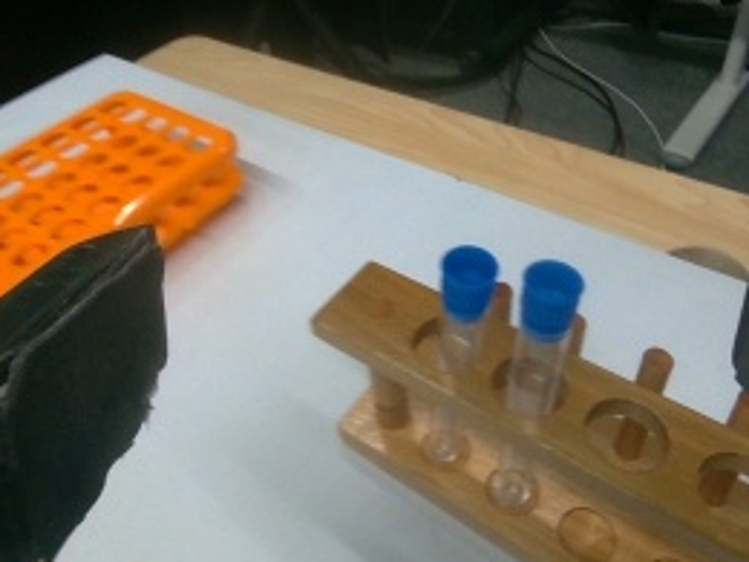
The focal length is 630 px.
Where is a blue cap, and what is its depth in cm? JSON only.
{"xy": [468, 263], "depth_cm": 17.8}
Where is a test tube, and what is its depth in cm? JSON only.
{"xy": [554, 283], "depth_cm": 16.8}
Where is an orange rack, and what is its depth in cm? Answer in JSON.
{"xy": [133, 165], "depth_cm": 36.7}
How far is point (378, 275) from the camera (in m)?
0.230
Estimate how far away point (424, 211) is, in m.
0.384
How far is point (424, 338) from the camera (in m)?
0.213
